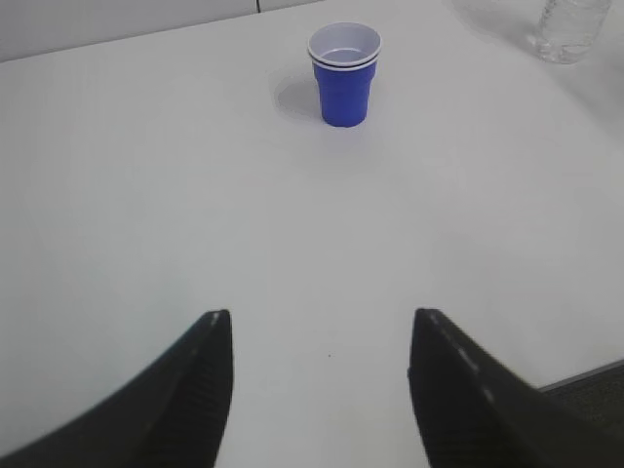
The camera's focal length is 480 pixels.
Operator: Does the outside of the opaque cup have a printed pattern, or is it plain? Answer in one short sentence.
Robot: The outside of the opaque cup is plain, with no printed pattern.
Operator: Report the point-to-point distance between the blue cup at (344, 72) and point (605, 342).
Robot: Around 12.2 in.
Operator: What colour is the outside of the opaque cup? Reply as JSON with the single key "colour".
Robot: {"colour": "blue"}
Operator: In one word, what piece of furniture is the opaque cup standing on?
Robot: Table
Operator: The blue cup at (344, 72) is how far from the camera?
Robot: Around 17.9 in.
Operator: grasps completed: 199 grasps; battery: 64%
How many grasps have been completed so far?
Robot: 199 grasps
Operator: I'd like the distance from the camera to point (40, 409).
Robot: Around 13.6 in.
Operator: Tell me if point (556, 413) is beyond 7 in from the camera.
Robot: No.
